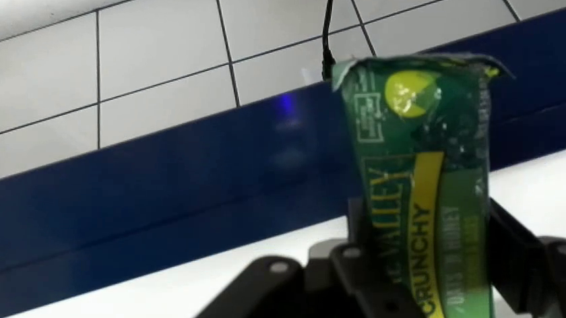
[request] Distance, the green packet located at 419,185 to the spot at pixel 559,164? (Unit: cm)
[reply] 10.3 cm
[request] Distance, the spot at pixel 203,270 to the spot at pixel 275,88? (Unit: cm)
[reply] 50.1 cm
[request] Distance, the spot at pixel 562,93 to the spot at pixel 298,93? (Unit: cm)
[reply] 11.8 cm
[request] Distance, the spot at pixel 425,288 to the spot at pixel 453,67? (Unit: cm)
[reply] 6.4 cm
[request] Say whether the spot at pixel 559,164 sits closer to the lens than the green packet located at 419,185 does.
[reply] no
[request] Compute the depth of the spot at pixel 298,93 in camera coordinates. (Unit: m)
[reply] 0.237 m
